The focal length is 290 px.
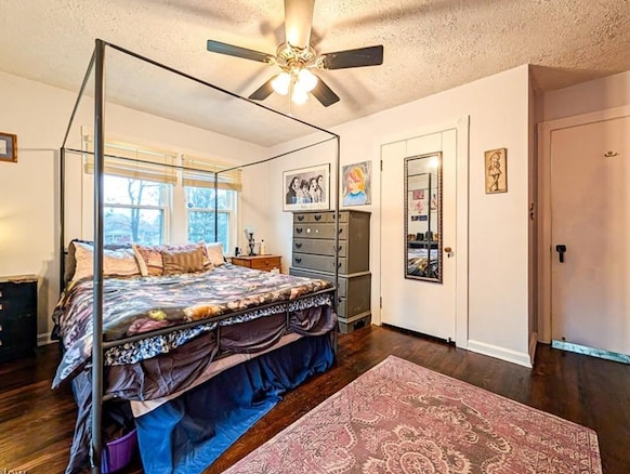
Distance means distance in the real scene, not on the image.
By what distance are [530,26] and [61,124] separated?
4452 mm

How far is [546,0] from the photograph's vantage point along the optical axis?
1.88m

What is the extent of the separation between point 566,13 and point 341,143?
101 inches

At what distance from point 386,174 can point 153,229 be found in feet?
10.4

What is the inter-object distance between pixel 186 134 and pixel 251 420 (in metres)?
3.73

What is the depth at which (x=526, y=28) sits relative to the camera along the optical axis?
2154 millimetres

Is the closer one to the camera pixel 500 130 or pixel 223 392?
pixel 223 392

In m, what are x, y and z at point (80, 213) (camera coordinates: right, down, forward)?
(-2.66, -0.27, 3.17)

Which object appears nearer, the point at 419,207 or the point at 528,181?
the point at 528,181

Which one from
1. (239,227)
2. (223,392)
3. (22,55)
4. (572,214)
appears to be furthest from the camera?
(239,227)

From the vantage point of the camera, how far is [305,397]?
2.11 metres

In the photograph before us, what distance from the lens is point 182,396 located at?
1.61 metres

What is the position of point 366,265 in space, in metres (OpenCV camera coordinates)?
(0.67, 0.37, 3.86)

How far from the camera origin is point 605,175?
2915mm

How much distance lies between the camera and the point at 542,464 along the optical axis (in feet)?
5.10

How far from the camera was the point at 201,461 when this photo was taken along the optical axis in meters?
1.51

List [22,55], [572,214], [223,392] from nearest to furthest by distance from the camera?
[223,392]
[22,55]
[572,214]

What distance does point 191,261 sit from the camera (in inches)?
127

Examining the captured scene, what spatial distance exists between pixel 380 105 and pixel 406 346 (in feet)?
9.17

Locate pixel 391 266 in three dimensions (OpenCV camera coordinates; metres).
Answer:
(0.95, 0.37, 3.71)

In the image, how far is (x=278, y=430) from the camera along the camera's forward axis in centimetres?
177

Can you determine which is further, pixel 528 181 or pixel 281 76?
pixel 528 181

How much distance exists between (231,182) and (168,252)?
71.3 inches
